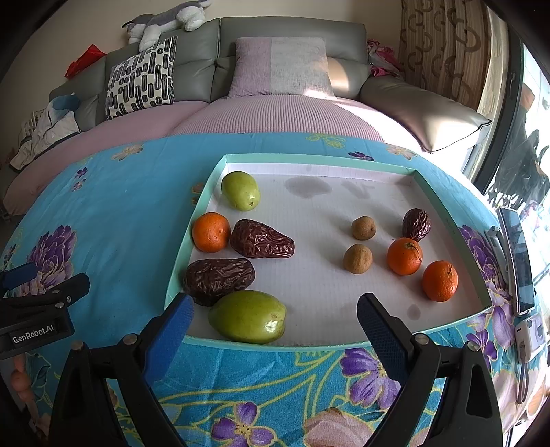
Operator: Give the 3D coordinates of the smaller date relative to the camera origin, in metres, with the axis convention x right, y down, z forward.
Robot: (0.154, -0.013, 0.188)
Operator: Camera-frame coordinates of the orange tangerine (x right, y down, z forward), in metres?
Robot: (-0.054, -0.003, 0.176)
